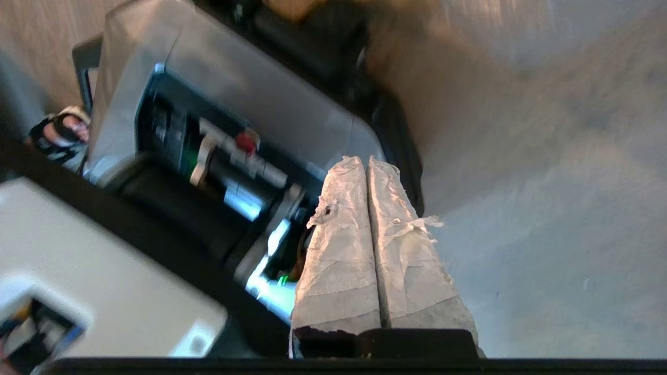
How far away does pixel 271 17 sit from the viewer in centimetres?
35.4

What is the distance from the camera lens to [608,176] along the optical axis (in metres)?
0.493

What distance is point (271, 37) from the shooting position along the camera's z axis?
347 mm
